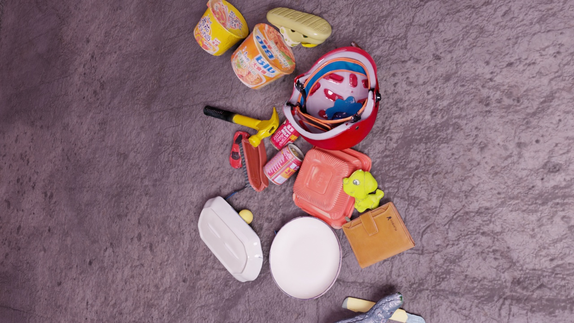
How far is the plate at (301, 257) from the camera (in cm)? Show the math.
Edge pixels: (305, 216), (305, 299)
Actual size across the view ~ 19.7 cm
Size in pixels = 299 - 216 = 83 px
Focal length ~ 410 px
Distance = focal length * actual size / size in pixels = 410 * 19.7 / 83 = 97.3 cm
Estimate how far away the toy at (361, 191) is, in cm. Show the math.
Edge pixels: (352, 172), (376, 208)
Actual size across the view ~ 9.3 cm
Size in pixels = sqrt((376 - 352)**2 + (208 - 172)**2) = 43 px
Distance = focal length * actual size / size in pixels = 410 * 9.3 / 43 = 88.7 cm
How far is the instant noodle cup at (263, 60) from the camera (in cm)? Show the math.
Edge pixels: (232, 69), (286, 42)
Actual size across the view ~ 15.7 cm
Size in pixels = sqrt((286 - 232)**2 + (69 - 42)**2) = 60 px
Distance = focal length * actual size / size in pixels = 410 * 15.7 / 60 = 107.3 cm
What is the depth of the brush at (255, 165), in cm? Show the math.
Edge pixels: (247, 139), (255, 191)
Actual size across the view ~ 14.0 cm
Size in pixels = sqrt((255 - 247)**2 + (191 - 139)**2) = 53 px
Distance = focal length * actual size / size in pixels = 410 * 14.0 / 53 = 108.3 cm
